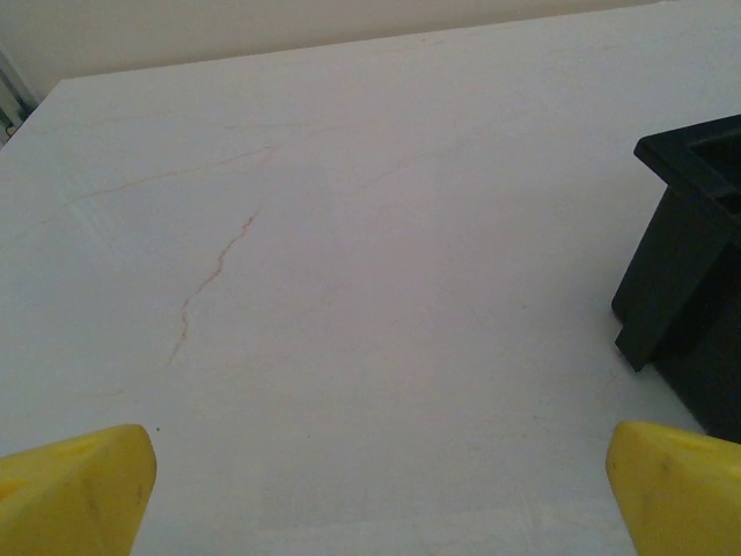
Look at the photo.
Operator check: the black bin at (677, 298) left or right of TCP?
Right.
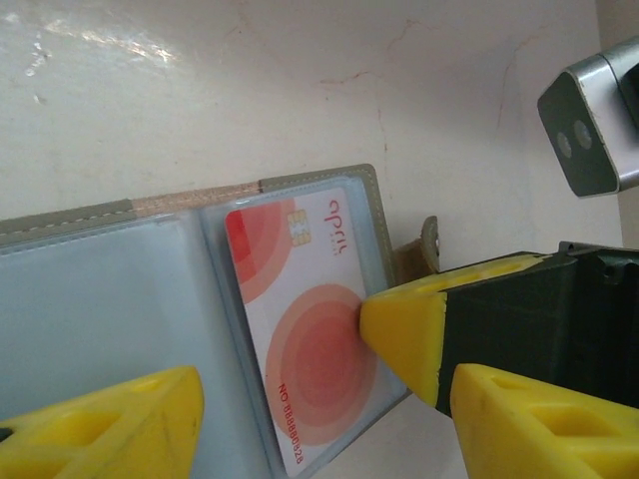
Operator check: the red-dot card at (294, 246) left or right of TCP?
Left.
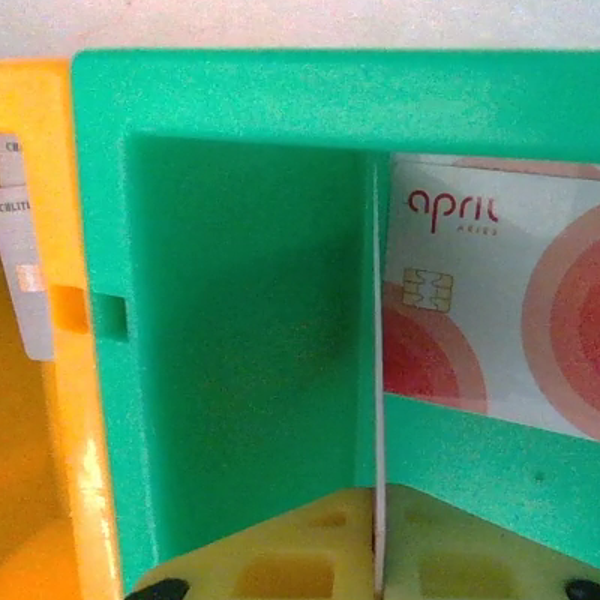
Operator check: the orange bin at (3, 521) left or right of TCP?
Left.
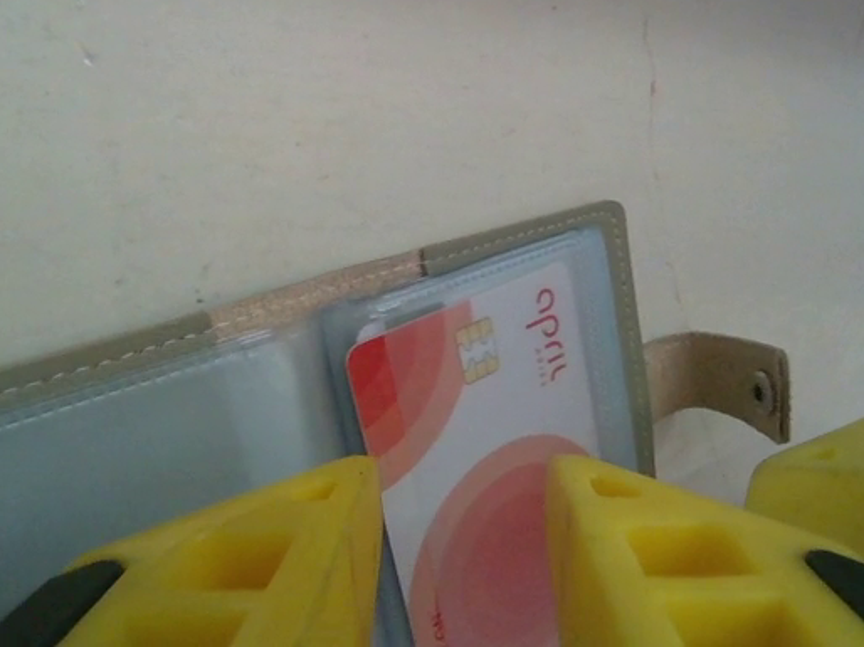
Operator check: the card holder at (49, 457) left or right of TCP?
Left.
